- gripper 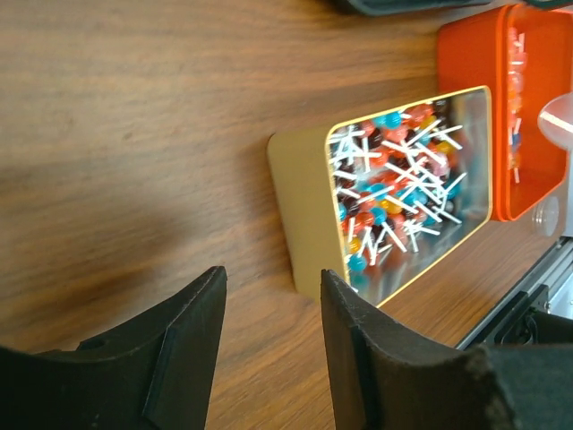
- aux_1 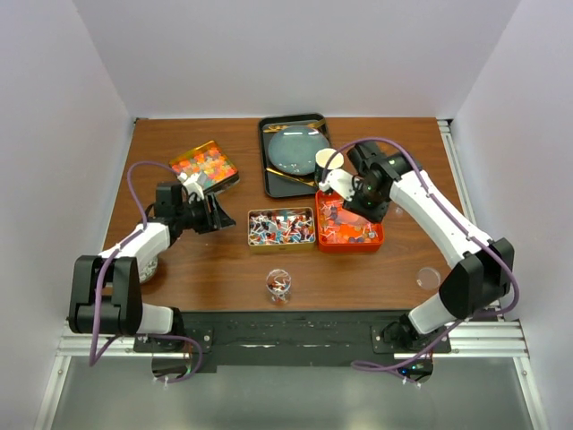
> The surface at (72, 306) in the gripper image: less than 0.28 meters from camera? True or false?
true
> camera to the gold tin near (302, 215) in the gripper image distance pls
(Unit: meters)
0.203
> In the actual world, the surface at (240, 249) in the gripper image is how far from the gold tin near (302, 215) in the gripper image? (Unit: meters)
0.041
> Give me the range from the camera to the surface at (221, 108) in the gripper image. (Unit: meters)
0.187
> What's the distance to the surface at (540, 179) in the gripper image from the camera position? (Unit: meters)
0.421
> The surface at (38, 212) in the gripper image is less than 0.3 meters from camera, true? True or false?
true
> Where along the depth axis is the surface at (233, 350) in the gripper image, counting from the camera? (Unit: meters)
0.211
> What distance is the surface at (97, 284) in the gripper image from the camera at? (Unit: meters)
0.159
